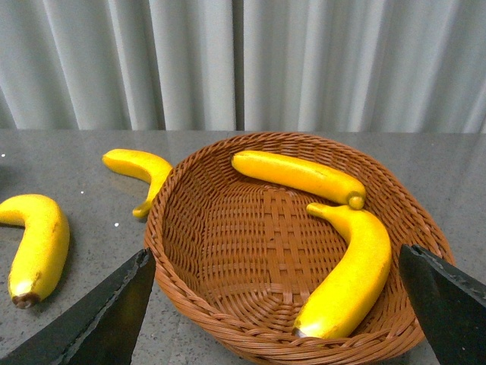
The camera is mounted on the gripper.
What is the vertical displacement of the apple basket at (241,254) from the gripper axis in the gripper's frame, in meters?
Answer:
0.146 metres down.
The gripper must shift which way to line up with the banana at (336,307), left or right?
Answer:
Right.
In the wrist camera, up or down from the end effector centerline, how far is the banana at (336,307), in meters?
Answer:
0.114 metres down.
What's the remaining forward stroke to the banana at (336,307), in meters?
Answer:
About 0.068 metres.
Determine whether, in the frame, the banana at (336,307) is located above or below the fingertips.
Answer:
Below.
